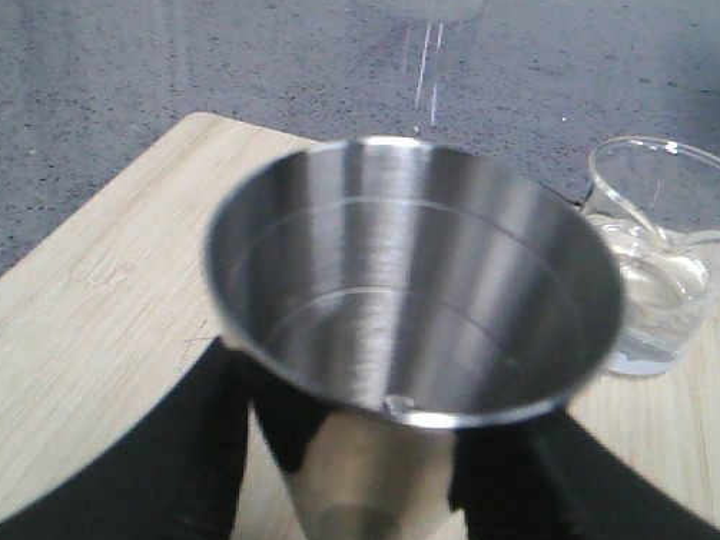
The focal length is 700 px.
Q: Please report the left/right offset of the jigger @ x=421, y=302 from the gripper. In cm, please.
A: right: 1.0
Q: In the gripper's frame of reference, is the jigger up or down from the jaws' axis, and how much? In cm, please.
A: up: 1.8
